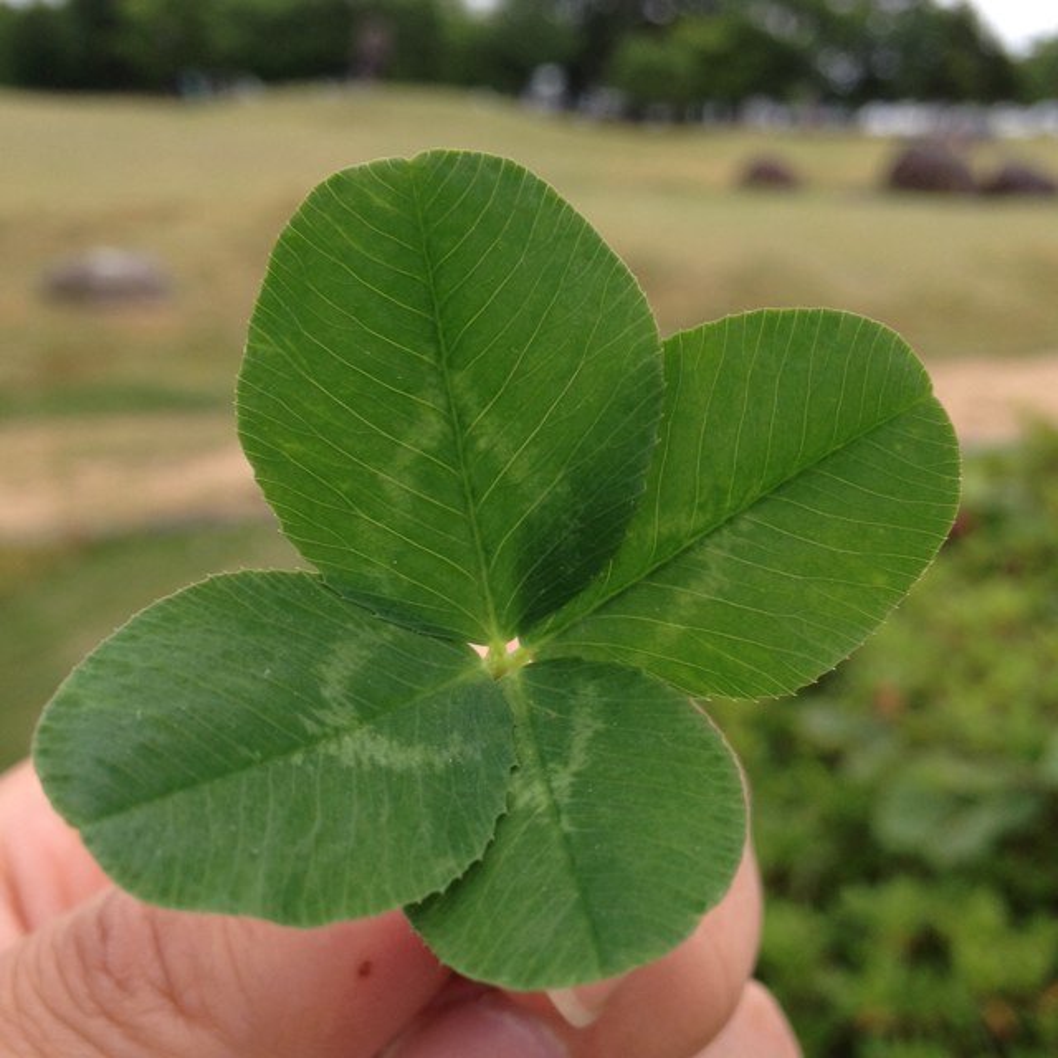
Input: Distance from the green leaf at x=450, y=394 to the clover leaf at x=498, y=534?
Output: The distance is about 1.1 centimeters.
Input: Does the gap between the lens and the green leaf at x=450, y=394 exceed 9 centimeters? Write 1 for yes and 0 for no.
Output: 1
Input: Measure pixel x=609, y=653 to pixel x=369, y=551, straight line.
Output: About 2.0 centimeters apart.
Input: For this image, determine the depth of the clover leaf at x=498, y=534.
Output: 13.0 centimeters or so.
